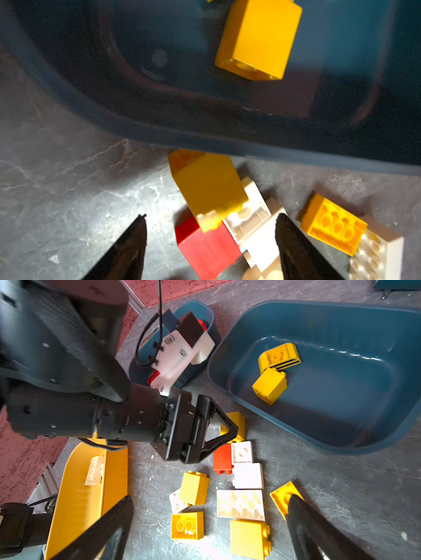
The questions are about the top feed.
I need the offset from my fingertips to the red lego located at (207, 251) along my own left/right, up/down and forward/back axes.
Left: 0.002 meters, down: 0.045 meters, forward: 0.015 meters.
